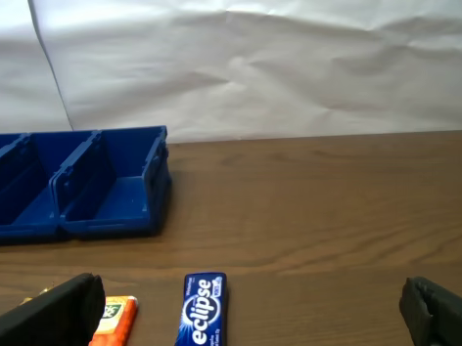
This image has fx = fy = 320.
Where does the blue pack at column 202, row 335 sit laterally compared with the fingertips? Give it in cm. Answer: Left by 4 centimetres.
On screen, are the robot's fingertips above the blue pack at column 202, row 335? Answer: Yes.
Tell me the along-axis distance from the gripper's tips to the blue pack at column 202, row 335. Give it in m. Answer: 0.08 metres.
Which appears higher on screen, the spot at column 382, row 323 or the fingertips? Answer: The fingertips.
